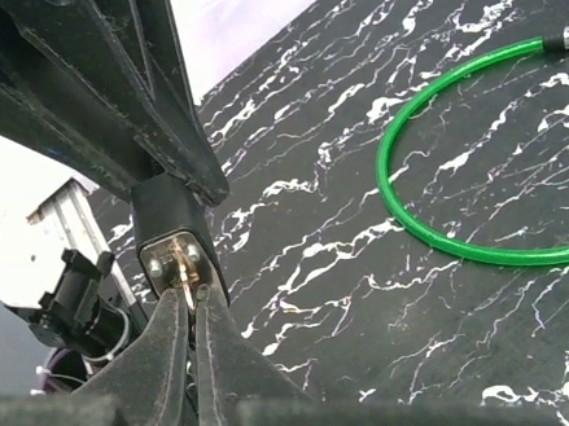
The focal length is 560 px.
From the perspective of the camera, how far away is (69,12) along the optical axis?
0.416ft

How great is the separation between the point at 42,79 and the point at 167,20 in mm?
53

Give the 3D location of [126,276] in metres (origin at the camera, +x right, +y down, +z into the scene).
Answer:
(-0.196, 0.078, 0.673)

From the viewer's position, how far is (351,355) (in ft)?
1.63

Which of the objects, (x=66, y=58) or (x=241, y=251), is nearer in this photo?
(x=66, y=58)

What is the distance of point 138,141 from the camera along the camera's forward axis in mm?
154

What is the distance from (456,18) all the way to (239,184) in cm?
32.0

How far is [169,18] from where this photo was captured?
0.18 m

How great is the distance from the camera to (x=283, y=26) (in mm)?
847

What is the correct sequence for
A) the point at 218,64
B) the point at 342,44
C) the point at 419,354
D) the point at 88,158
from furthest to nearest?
the point at 218,64, the point at 342,44, the point at 419,354, the point at 88,158

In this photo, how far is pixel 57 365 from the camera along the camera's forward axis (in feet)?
2.04

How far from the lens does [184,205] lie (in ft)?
0.50

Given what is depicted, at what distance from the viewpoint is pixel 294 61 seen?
2.565 feet

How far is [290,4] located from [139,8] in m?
0.72

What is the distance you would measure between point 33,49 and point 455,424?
5.89 inches

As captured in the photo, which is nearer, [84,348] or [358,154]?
[84,348]

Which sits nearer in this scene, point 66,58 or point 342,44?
point 66,58

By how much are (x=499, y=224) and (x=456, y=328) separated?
0.10 m

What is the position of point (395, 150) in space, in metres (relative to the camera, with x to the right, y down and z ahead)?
(0.114, -0.065, 0.616)

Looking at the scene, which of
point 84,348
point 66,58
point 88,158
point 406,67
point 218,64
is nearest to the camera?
point 66,58

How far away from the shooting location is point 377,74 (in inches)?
27.48

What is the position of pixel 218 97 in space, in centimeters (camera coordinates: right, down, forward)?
(-9.8, -16.6, 81.0)

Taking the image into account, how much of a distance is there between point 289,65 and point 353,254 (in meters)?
0.33
